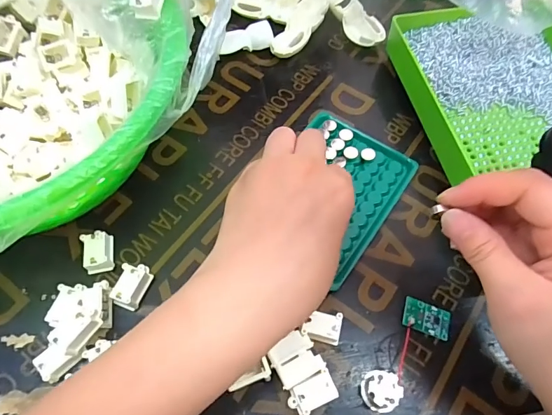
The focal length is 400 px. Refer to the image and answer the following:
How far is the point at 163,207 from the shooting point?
1.004ft

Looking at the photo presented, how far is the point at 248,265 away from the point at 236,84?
8.70 inches

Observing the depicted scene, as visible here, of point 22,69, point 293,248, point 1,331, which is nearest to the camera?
point 293,248

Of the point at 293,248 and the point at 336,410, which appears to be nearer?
the point at 293,248

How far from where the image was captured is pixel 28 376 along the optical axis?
249 mm

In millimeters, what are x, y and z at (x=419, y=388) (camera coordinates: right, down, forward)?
(90, 113, 250)

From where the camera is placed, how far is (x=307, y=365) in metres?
0.242

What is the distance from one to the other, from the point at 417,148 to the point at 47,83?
0.981 ft

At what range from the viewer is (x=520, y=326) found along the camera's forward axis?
0.597 feet

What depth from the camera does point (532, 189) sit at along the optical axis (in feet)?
0.602

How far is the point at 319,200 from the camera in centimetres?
21.0

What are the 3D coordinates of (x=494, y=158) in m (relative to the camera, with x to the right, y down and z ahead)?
(0.173, -0.039, 0.317)

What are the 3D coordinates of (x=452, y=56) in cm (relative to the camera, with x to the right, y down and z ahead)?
(15.5, -13.2, 34.9)

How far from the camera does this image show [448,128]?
296mm

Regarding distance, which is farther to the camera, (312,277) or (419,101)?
(419,101)

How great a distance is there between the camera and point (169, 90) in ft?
0.764

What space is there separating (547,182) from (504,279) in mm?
48

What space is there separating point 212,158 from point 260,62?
4.63 inches

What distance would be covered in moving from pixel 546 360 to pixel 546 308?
2.6 centimetres

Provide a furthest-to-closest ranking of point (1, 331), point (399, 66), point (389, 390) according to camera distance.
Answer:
point (399, 66), point (1, 331), point (389, 390)

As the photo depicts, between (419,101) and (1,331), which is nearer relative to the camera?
(1,331)

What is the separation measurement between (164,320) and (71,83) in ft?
0.705

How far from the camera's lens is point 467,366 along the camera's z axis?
256mm
